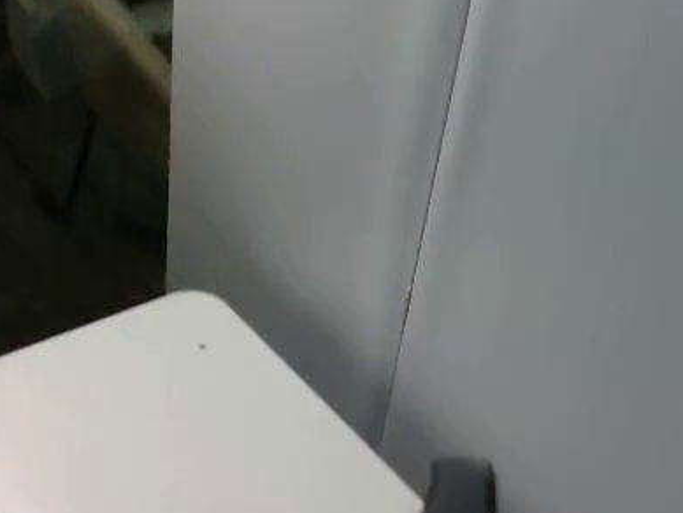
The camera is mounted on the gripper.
> Estimate the true distance between the point at 313,324 and the point at 158,21.
1.07 m
> Estimate the true distance between the point at 504,201 and the point at 2,434.
0.46 m
> Estimate the true distance between the point at 388,280 and the point at 662,74.
0.37 m
> What's the additional depth of the point at 2,434 compared with the point at 504,201?
0.13 m
> how far away is the point at 662,74 from the camera in this shot
0.64 m
> Say the depth of the point at 158,21.
1.98 m
> the point at 313,324 or the point at 627,455 nearer to camera
The point at 627,455
